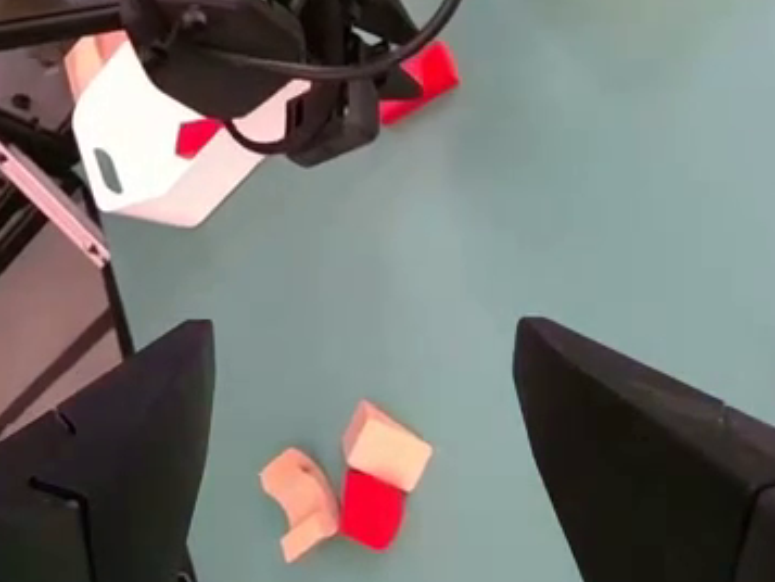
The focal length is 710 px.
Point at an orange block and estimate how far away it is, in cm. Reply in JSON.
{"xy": [389, 454], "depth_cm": 40.7}
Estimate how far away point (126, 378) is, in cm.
8.2
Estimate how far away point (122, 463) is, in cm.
6.6
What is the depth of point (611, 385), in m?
0.081
